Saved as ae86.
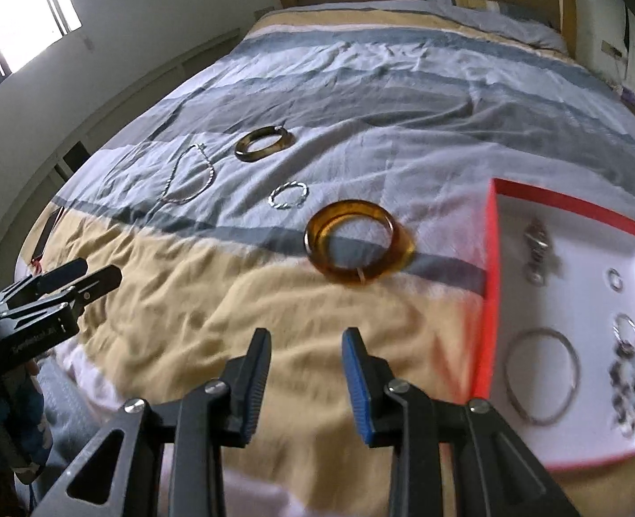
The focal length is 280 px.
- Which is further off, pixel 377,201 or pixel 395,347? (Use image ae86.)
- Pixel 377,201 is further.
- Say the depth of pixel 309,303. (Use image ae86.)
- It's 7.5 inches away.
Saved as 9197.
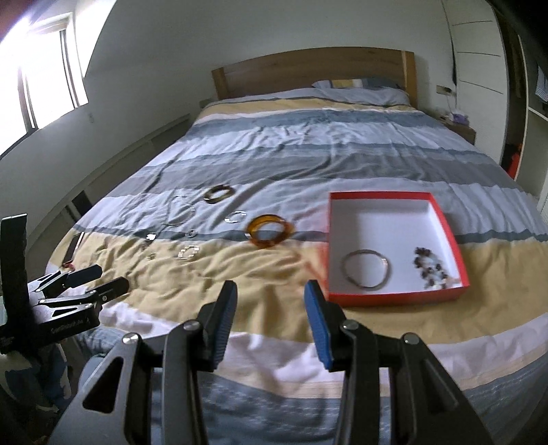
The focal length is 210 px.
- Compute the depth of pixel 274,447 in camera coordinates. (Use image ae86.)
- It's roughly 5.1 inches from the lens.
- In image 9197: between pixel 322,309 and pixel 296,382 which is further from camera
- Probably pixel 296,382.
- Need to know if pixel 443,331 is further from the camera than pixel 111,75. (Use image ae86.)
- no
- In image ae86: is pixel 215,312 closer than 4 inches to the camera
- no
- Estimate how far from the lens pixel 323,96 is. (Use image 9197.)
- Maybe 50.0 inches.
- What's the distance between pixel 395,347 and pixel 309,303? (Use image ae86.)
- ~2.6 inches
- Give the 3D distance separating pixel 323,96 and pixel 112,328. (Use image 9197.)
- About 65.4 inches, straight-line.
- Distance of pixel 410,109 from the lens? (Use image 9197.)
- Close to 40.2 inches.
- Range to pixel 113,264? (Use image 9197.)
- It's roughly 15.7 inches from the lens.
